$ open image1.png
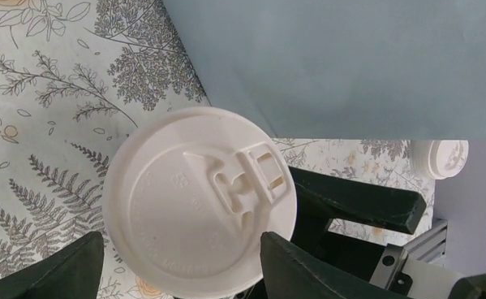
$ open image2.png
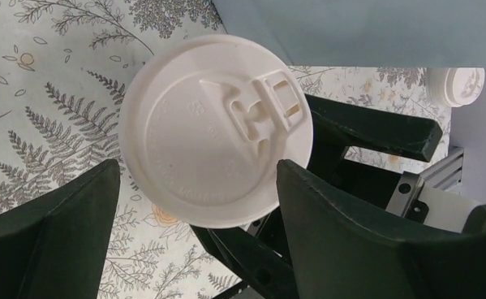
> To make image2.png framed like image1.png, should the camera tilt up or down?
up
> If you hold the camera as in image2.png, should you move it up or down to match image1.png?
up
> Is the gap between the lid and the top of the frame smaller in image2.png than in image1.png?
yes
